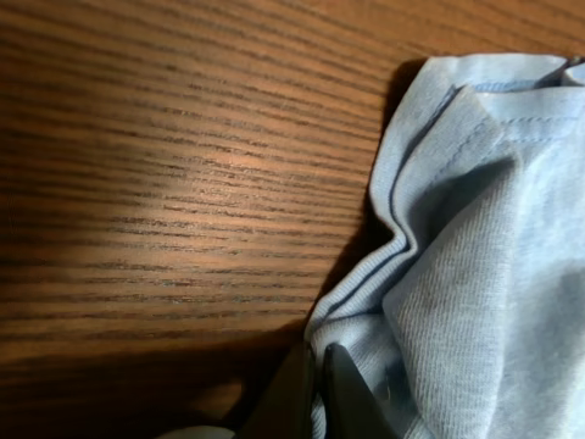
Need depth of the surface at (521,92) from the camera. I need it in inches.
It's 4.5 in away.

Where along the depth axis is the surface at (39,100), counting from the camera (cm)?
Depth: 7.3 cm.

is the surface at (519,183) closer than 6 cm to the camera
no

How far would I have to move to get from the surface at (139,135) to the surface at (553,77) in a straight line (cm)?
Around 12.4 cm.

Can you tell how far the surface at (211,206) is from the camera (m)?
Roughly 0.088 m from the viewpoint.

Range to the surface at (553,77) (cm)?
12.0 cm, roughly.

